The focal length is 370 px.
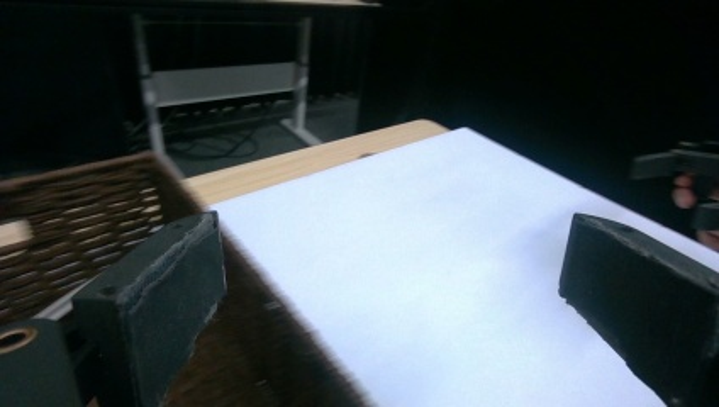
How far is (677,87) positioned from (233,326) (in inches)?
45.70

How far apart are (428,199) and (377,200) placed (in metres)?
0.078

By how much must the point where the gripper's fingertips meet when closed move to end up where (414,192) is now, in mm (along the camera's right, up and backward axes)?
(70, 24, -426)

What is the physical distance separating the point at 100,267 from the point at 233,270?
15.7 centimetres

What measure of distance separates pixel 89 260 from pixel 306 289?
189mm

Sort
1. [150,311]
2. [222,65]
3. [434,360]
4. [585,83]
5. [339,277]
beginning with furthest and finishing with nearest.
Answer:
[222,65] > [585,83] > [339,277] > [434,360] > [150,311]

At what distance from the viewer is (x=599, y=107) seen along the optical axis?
3.513 feet

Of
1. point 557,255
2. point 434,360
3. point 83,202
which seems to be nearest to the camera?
point 83,202

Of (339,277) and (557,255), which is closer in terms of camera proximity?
(339,277)

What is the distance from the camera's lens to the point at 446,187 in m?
0.565

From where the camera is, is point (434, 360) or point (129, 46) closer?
point (434, 360)

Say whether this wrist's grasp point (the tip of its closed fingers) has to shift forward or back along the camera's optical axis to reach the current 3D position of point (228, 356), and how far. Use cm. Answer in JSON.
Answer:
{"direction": "forward", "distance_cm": 18.0}

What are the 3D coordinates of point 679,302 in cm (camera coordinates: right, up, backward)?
(5.9, -1.8, -6.8)

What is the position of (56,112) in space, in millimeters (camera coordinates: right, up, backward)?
(-1053, 316, -1268)

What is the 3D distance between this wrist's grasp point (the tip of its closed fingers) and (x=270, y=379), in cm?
20.2

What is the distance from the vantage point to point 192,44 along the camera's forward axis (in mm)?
1785

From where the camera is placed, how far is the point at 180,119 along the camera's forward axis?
2.076 metres

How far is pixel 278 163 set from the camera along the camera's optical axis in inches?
22.95

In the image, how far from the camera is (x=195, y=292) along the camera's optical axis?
0.080m

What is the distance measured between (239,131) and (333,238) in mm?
1832

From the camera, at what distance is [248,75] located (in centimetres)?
181.8

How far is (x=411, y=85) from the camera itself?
1660mm

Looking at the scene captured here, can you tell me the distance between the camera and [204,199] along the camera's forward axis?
485mm

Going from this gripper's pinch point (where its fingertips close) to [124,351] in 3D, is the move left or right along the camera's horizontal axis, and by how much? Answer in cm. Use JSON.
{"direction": "left", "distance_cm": 4.7}

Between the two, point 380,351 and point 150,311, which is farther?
point 380,351

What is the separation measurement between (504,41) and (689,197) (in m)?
1.074

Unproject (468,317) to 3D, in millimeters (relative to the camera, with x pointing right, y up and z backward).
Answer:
(110, -115, -371)
